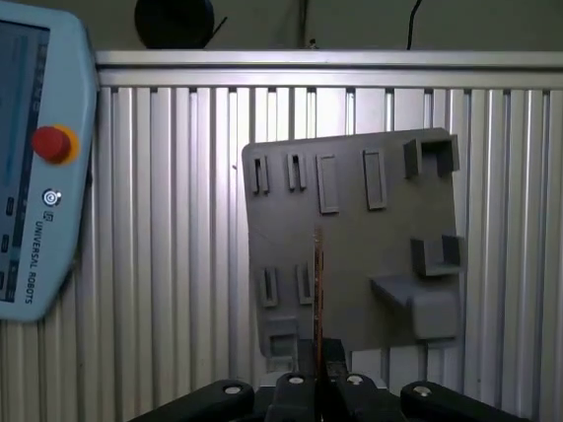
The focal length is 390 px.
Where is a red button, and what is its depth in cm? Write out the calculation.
Position in the image: (50, 142)
Edge pixels: (42, 156), (60, 130)
Apparent size = sqrt((60 - 42)^2 + (156 - 130)^2) = 32 px
Physical size ≈ 2.8 cm
Depth = focal length * physical size / apparent size = 390 * 2.8 / 32 = 34.1 cm
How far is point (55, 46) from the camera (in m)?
0.354
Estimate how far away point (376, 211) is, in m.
0.387
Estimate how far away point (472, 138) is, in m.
0.392
